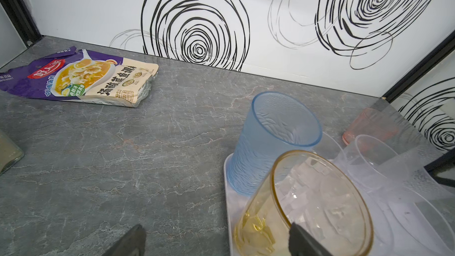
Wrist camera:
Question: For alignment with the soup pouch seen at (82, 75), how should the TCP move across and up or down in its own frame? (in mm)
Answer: 266 mm left / 37 mm up.

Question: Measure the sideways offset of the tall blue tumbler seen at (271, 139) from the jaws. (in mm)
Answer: 53 mm right.

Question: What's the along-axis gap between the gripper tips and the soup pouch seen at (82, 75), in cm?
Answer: 28 cm.

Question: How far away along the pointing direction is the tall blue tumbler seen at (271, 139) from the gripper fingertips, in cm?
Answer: 8 cm.

